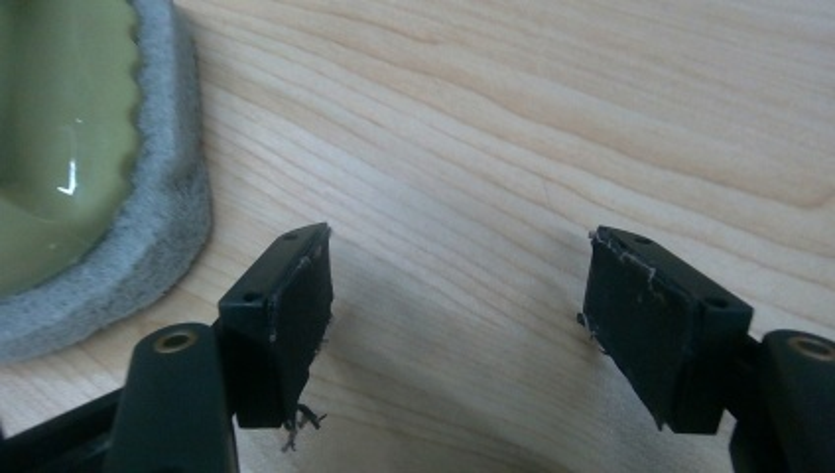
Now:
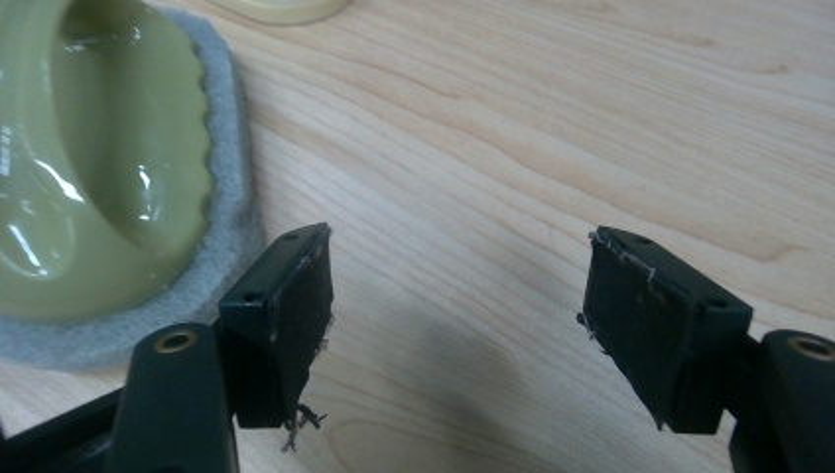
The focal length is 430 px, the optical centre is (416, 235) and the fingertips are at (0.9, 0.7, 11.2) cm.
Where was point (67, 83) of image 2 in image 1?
out of view
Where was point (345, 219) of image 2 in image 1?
[305, 182]
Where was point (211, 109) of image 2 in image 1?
[143, 60]
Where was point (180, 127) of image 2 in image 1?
[101, 78]
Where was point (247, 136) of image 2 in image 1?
[194, 95]
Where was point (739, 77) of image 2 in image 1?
[768, 2]
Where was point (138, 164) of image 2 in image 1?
[43, 118]
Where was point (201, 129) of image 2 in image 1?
[129, 81]
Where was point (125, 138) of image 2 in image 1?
[30, 89]
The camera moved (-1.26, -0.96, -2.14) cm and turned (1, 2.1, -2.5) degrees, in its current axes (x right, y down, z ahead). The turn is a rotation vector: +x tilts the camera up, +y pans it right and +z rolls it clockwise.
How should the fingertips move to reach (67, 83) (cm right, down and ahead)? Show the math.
In image 1: out of view, so can't triangulate
Estimated depth ≈ 10.8 cm
Right of the camera ≈ -8.9 cm
Down from the camera ≈ -3.9 cm
Offset = (right, down, depth) − fingertips = (-8.9, -3.9, 10.8) − (0.9, 0.7, 11.2) = (-9.8, -4.6, -0.4) cm
Would closing now pinch that exact spot? no
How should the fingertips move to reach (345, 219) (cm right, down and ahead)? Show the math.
In image 1: (305, 182)
Lens distortion: small
With the camera's turn undone = (305, 182) rotated by (-1, -2.1, 2.5) degrees = (291, 184)
Shift in x = 291 − 345 = -54 px
Pixels from centre = 291 − 416 = -125 px
Depth = (focal length × move right − pixels from centre × move ahead) / shift = (430 × (-1.26) − (-125) × (-2.14)) / (-54) = (-541.8 − 267.5) / (-54) = -809.3 / (-54) = 15.0 cm
Right of the camera = (x − centre x) × depth / focal length = (345 − 416) × 15.0 / 430 = -2.5 cm
Down from the camera = (y − centre y) × depth / focal length = (219 − 235) × 15.0 / 430 = -0.6 cm
Offset = (right, down, depth) − fingertips = (-2.5, -0.6, 15.0) − (0.9, 0.7, 11.2) = (-3.4, -1.3, 3.8) cm
Would closing now pinch that exact spot? no
